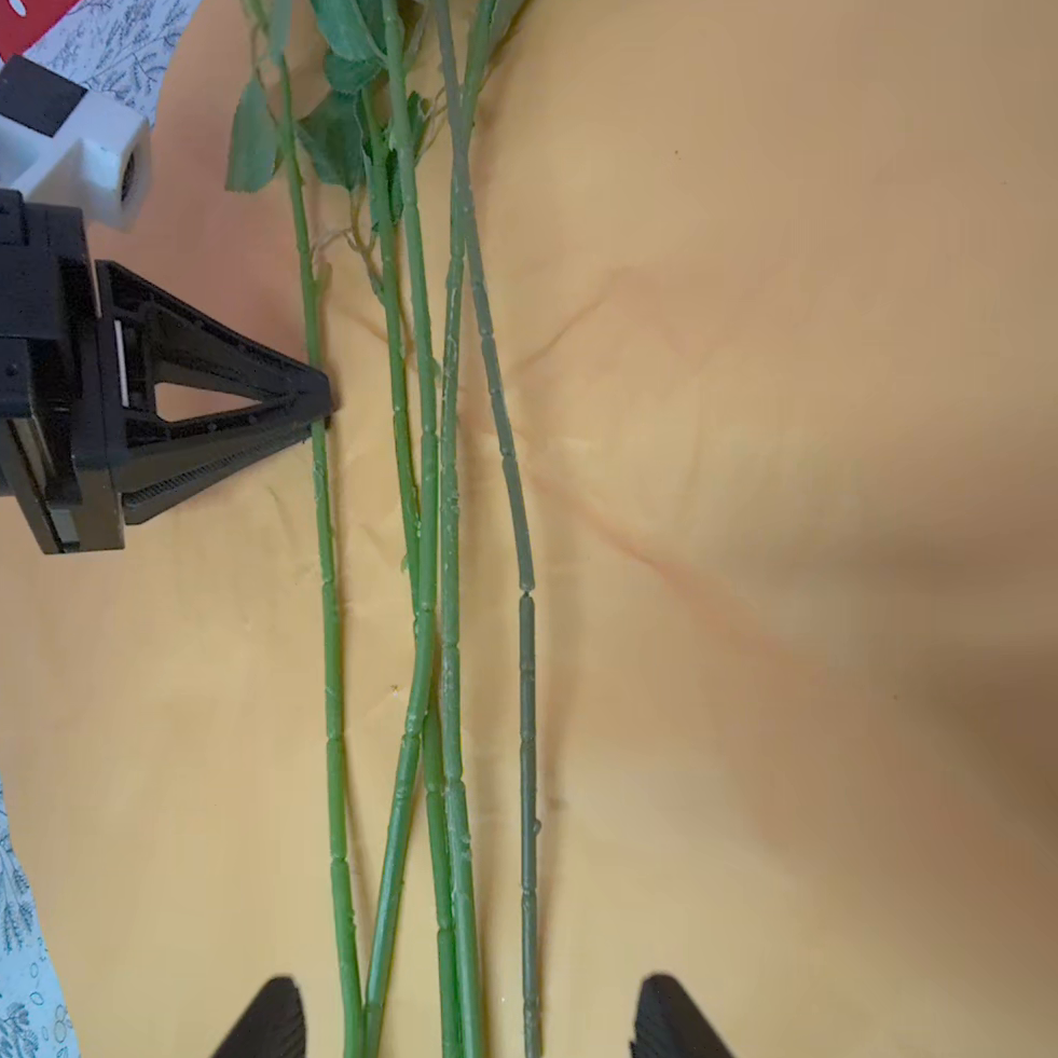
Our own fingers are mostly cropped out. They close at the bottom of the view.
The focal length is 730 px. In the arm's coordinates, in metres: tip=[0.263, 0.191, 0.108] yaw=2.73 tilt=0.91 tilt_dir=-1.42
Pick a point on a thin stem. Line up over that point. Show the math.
Thin stem: at (464, 96)
Where the gripper would land: (691, 930)
Gap right in the picture ≈ -0.049 m
Gap up in the picture ≈ 0.246 m
Picture right, in the arm's axes = (cos(yaw), sin(yaw)) = (cos(2.73), sin(2.73)) = (-0.916, 0.400)
Picture up, in the arm's axes = (-sin(yaw), cos(yaw)) = (-0.400, -0.916)
Move = gap right × picture right + gap up × picture up = -0.049 × (-0.916, 0.400) + 0.246 × (-0.400, -0.916) = (-0.054, -0.245) m
Goal = tip + move = (0.263, 0.191) + (-0.054, -0.245) = (0.209, -0.054) m
Length of the move = √((-0.054)² + (-0.245)²) = 0.251 m
Lined up before the move (within 0.02 m)? 0.251 ≥ 0.02, so no
